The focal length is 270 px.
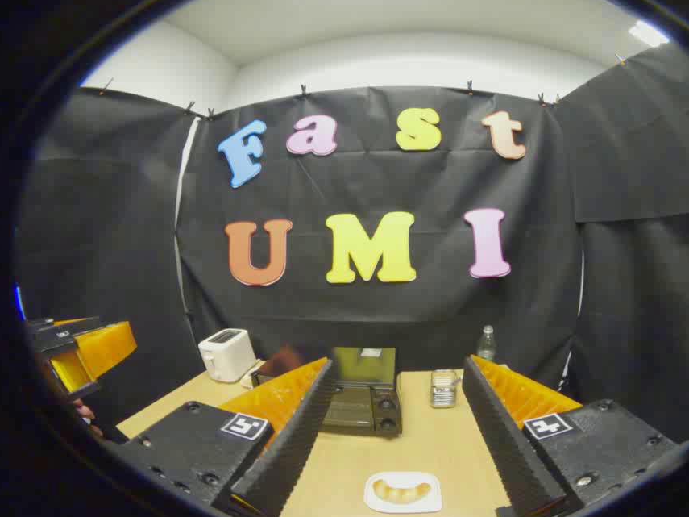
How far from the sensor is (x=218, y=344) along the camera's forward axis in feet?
2.524

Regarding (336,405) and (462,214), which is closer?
(336,405)

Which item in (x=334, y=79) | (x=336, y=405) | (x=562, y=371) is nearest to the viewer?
(x=336, y=405)

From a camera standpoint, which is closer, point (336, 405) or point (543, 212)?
point (336, 405)

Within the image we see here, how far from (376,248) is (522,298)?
664 mm

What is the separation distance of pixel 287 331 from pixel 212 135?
43.28 inches

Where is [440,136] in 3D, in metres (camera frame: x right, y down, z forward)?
(0.404, -0.633, 0.989)

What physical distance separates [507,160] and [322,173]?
2.756ft

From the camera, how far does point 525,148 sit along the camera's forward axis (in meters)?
0.903

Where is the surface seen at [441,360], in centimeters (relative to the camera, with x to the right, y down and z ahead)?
(38.2, 48.0, 93.4)

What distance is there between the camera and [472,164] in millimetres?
953

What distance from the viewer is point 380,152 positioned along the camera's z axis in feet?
3.367

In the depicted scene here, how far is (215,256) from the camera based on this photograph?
105.4cm

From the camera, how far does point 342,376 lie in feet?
1.735

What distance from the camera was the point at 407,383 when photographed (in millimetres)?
743

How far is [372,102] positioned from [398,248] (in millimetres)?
821

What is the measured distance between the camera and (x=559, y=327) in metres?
0.809
